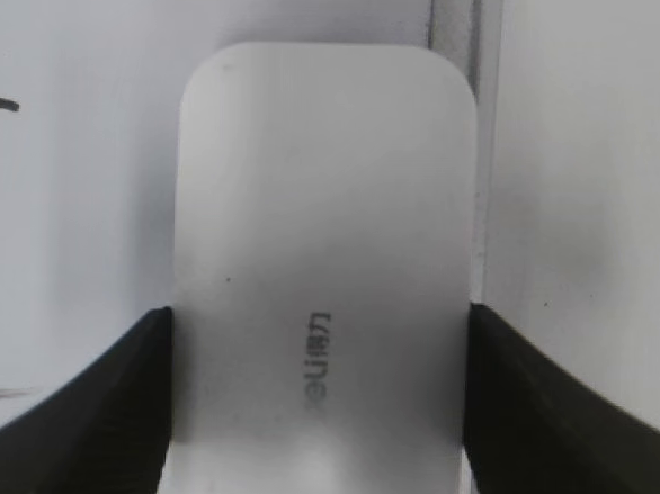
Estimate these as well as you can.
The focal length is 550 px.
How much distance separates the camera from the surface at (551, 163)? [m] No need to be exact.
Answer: 0.16
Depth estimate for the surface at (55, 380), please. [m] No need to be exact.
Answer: 0.16
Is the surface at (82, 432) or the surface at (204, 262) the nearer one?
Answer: surface at (82, 432)
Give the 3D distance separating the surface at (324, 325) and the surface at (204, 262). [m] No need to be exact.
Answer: 0.03
